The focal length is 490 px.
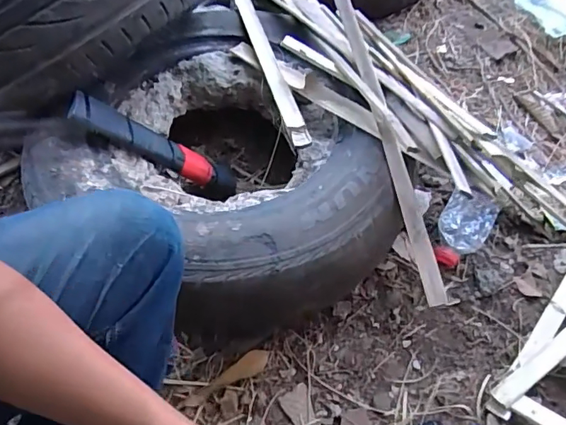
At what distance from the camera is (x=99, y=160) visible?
68.5 cm

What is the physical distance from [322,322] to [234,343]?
13.7 cm

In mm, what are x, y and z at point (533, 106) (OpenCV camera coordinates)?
(566, -238, 1108)

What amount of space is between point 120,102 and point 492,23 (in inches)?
38.61

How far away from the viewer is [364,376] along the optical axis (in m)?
0.71

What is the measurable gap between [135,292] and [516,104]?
976 millimetres

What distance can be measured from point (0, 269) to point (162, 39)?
62.2cm

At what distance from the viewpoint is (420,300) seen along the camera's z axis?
783 mm

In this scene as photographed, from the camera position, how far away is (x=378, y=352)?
28.85 inches

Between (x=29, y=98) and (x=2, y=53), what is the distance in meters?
0.09

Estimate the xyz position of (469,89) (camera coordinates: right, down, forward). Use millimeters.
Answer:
(421, -278, 1106)

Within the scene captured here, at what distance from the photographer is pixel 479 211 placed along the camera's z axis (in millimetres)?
863

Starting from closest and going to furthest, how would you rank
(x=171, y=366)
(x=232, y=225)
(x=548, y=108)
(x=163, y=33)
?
(x=232, y=225) → (x=171, y=366) → (x=163, y=33) → (x=548, y=108)

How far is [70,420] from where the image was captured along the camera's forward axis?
385 millimetres

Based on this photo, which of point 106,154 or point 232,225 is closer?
point 232,225

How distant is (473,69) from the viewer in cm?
115.3

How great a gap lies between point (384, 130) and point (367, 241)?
16.5 cm

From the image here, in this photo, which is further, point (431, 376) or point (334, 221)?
point (431, 376)

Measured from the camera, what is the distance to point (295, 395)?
2.240ft

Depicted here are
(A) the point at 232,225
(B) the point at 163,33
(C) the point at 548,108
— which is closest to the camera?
(A) the point at 232,225

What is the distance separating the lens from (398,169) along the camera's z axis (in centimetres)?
65.2

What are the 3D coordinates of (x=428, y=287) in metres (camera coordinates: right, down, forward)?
(0.179, 0.093, 0.604)
